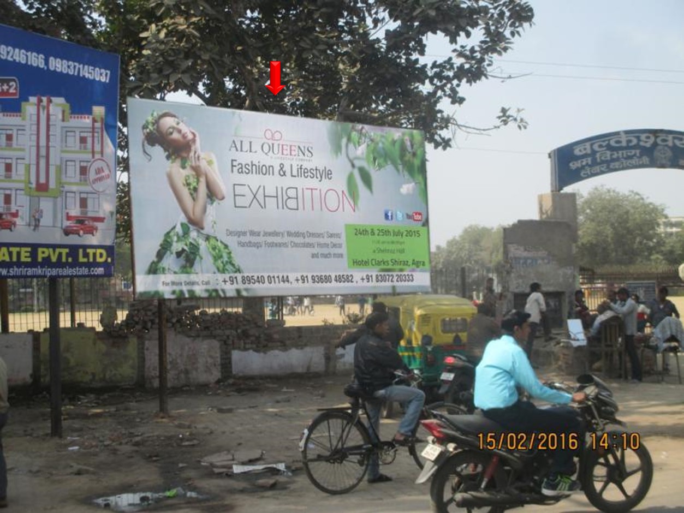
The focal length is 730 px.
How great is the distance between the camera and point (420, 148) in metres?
12.4

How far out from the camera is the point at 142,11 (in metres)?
14.6

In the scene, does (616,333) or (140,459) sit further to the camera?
(616,333)

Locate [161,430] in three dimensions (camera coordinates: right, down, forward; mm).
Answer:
(-2376, 2300, 9633)

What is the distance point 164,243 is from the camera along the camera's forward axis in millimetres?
10133

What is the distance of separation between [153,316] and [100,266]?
172 inches

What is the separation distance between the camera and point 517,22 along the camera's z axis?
49.1 ft

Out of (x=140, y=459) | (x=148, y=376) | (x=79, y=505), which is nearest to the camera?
(x=79, y=505)

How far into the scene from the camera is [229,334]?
13766 millimetres

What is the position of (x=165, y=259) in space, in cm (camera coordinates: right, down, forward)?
(-245, 4, 1015)

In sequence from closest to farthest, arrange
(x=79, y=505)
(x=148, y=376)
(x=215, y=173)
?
(x=79, y=505) < (x=215, y=173) < (x=148, y=376)

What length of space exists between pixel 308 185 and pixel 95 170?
3376mm

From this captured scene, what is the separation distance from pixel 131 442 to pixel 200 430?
0.99 metres

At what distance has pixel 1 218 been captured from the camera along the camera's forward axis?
8523 millimetres

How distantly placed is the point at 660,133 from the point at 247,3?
10.2 meters

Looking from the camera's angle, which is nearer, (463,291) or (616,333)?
(616,333)

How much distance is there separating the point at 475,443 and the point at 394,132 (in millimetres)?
7667

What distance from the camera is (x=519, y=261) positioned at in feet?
55.2

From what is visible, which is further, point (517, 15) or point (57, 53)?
point (517, 15)

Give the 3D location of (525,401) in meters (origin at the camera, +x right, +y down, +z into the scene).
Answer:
(1.38, 1.10, 5.50)

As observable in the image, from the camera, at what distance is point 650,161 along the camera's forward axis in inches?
685

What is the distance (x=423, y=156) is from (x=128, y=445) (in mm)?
6674

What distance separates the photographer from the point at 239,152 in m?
10.9
